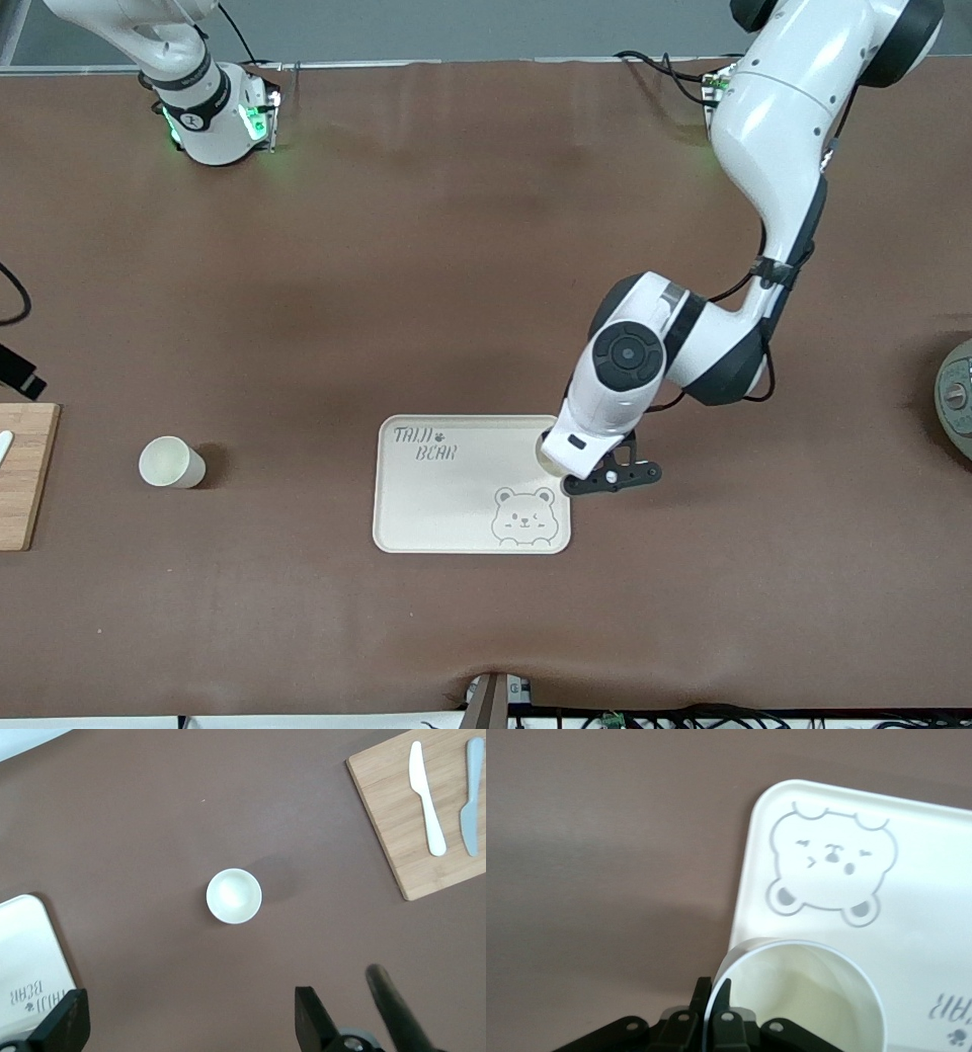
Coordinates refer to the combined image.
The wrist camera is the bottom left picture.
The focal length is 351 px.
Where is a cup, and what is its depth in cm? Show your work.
Pixel: (233, 896)
Edges: (234, 868), (234, 924)
Apparent size = 924 - 868 = 56 px
Actual size ≈ 7.8 cm
Distance from the camera = focal length * actual size / apparent size = 351 * 7.8 / 56 = 48.9 cm
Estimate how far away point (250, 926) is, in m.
0.563
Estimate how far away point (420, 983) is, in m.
0.536
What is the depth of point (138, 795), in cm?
57.8
